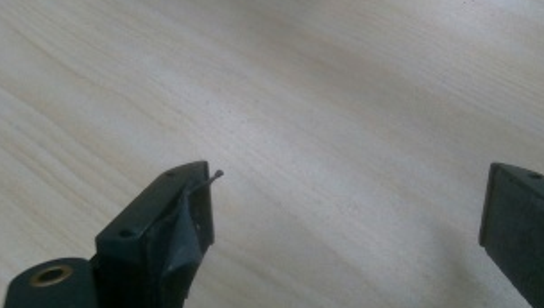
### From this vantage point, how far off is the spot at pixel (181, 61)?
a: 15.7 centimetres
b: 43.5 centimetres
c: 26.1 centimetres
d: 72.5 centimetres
a

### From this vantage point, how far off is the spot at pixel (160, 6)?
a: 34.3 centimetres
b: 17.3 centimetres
b

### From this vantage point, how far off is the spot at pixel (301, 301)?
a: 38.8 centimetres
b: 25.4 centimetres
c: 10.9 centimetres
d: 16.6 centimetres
c

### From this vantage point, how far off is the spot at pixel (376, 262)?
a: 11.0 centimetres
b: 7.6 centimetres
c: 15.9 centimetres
a

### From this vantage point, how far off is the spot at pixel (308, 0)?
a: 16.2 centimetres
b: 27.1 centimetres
a

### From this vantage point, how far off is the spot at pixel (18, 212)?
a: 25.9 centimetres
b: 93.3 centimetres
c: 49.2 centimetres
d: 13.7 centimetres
d

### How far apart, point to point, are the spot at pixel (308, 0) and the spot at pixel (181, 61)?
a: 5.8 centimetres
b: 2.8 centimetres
a

